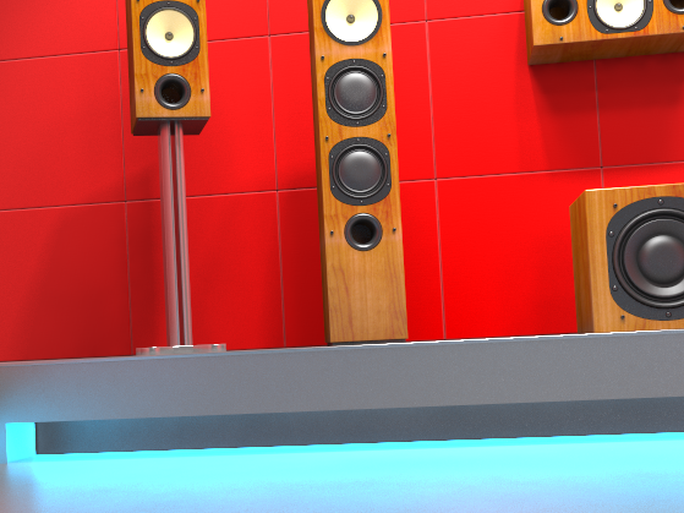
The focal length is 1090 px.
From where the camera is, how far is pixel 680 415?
2714mm

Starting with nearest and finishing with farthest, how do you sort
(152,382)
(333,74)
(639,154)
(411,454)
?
(411,454), (152,382), (333,74), (639,154)

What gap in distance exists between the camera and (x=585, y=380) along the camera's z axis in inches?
100

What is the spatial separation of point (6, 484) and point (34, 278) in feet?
4.50

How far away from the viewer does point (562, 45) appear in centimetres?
320

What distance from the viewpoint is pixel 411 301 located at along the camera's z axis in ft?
11.1

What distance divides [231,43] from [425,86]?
2.09 ft

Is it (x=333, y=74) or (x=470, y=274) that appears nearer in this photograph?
(x=333, y=74)

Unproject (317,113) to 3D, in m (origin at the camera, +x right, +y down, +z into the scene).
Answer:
(-0.07, -0.38, 2.91)

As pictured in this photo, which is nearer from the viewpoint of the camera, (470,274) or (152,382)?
(152,382)

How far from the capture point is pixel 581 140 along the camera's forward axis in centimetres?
337

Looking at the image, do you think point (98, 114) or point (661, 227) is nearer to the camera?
point (661, 227)

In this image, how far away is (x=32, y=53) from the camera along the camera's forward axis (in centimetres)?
356

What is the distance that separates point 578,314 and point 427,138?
76cm

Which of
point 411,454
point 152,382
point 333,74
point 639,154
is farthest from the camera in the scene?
point 639,154

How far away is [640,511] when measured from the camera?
1.59 m

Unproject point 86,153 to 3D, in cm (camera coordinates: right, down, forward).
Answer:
(-84, -34, 352)

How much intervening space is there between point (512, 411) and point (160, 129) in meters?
1.21

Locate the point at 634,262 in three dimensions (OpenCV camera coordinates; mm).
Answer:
(722, 16, 2740)

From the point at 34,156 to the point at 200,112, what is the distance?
86 cm

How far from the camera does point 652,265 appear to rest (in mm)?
2719

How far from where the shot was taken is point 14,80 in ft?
11.7

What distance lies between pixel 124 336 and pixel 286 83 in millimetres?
963
